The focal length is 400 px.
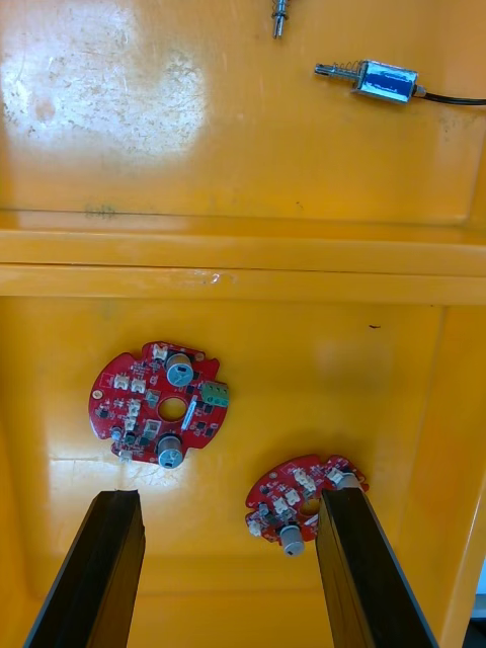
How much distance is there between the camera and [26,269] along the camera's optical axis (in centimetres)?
18.3

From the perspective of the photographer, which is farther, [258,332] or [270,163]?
[258,332]

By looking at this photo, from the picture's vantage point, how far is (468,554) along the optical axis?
0.816 ft

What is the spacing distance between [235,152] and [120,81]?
73 millimetres

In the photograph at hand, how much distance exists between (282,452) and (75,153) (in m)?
0.24

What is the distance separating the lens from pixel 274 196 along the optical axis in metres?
0.24

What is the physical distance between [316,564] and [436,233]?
276mm

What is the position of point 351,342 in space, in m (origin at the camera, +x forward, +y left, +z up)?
(0.270, -0.080, -0.019)

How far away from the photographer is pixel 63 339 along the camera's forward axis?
0.850 feet

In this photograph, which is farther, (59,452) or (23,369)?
(59,452)

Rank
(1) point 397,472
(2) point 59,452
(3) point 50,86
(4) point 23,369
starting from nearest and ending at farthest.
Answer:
(3) point 50,86 → (4) point 23,369 → (2) point 59,452 → (1) point 397,472

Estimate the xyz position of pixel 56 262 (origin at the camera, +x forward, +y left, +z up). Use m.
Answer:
(0.182, 0.081, 0.024)

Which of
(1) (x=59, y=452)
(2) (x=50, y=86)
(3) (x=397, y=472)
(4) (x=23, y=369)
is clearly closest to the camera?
(2) (x=50, y=86)

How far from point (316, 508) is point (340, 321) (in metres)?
0.15

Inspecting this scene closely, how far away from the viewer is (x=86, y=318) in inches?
10.06

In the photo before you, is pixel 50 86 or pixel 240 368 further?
pixel 240 368

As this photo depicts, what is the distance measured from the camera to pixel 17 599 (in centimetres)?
30.8

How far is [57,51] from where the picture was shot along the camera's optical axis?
0.695 ft

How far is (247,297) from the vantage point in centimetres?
19.1

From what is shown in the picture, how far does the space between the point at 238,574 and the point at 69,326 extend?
0.803 feet

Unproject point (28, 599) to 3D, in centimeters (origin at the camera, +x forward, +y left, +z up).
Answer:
(31.9, 16.6, -23.2)

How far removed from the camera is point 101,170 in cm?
23.1

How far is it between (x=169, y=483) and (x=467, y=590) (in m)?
0.21
